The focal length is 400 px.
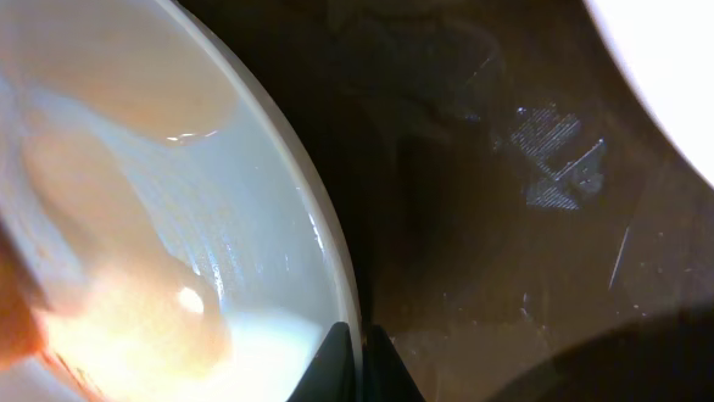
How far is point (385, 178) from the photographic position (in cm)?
9.0

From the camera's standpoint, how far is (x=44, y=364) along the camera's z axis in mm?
150

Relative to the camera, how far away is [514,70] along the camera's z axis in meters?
0.075

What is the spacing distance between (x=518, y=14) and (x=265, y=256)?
8.0 centimetres

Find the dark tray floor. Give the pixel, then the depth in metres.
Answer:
[495, 224], 0.086 metres

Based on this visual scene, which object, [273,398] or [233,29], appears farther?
[273,398]

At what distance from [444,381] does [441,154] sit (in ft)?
0.203

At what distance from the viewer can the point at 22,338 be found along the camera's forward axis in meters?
0.147

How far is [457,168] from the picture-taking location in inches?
3.33

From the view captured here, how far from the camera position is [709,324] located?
78 mm

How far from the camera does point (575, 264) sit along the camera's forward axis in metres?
0.083

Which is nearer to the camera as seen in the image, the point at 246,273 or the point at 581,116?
the point at 581,116

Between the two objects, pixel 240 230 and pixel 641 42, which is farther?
pixel 240 230

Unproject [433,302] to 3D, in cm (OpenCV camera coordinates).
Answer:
(1.9, 2.5, 9.8)

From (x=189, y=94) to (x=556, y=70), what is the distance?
82 millimetres

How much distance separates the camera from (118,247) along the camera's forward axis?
0.123m

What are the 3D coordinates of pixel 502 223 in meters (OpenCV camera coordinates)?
(0.032, 0.005, 0.085)

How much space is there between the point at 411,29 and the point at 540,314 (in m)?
0.069
